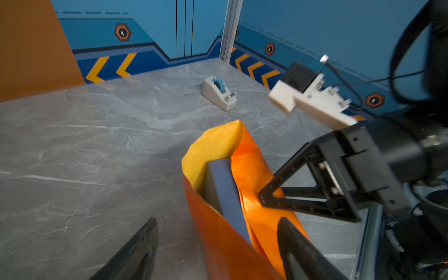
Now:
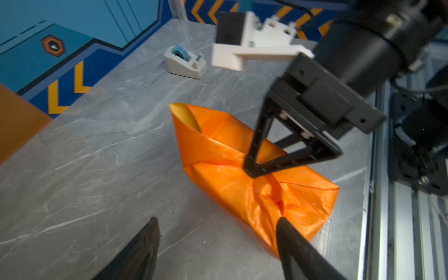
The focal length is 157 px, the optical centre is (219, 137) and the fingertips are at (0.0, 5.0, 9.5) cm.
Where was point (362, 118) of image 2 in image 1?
[392, 199]
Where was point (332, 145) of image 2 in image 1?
[355, 210]
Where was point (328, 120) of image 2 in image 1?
[362, 188]
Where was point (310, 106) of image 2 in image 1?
[351, 169]
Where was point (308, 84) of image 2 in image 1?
[357, 151]
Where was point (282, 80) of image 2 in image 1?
[334, 137]
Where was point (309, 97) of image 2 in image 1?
[353, 161]
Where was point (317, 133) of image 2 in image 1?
[347, 193]
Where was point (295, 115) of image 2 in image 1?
[334, 170]
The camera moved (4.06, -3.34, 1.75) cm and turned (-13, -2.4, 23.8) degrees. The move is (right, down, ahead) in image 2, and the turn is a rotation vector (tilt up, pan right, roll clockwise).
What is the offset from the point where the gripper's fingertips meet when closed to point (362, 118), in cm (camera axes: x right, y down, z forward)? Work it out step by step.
In image 1: (392, 199)
Lens distortion: small, but non-square pixels can throw off triangulation
Estimated depth ≈ 9.3 cm
Right of the camera = (x − centre x) × depth ÷ focal length = (362 − 219) × 9.3 ÷ 157 = 8.5 cm
Down from the camera = (y − centre y) × depth ÷ focal length = (118 − 137) × 9.3 ÷ 157 = -1.1 cm
From the fingertips = (right, down, depth) − fingertips = (8.5, -1.1, 9.3) − (0.0, 5.0, 9.5) = (8.5, -6.1, -0.2) cm
Between the fingers? no
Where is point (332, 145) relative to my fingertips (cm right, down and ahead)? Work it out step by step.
In image 1: (355, 210)
Lens distortion: small, but non-square pixels can throw off triangulation
Estimated depth ≈ 10.7 cm
Right of the camera = (x − centre x) × depth ÷ focal length = (332 − 219) × 10.7 ÷ 157 = 7.7 cm
Down from the camera = (y − centre y) × depth ÷ focal length = (145 − 137) × 10.7 ÷ 157 = 0.5 cm
From the fingertips = (right, down, depth) − fingertips = (7.7, 0.5, 10.7) − (0.0, 5.0, 9.5) = (7.7, -4.5, 1.2) cm
Between the fingers? no
